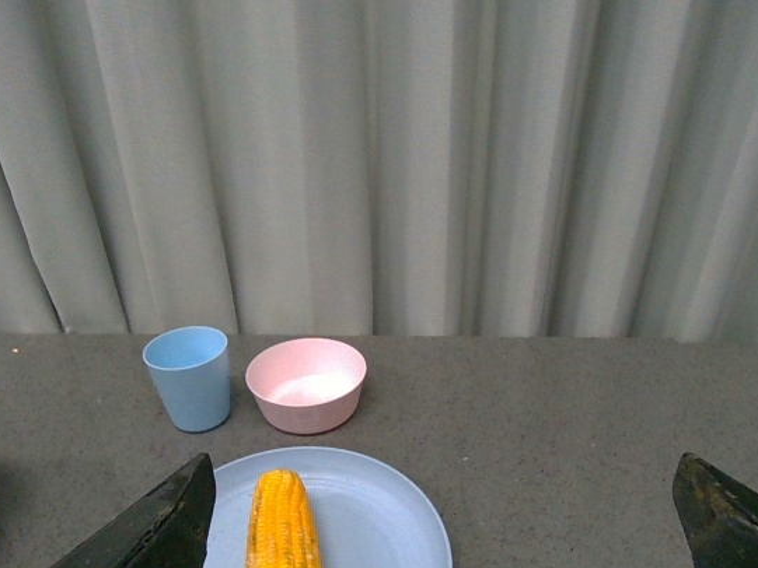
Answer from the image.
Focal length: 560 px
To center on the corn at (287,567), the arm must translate left.
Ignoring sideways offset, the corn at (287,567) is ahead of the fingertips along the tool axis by 6in.
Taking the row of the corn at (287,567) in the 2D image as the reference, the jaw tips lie above it.
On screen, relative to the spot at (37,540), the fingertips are higher.
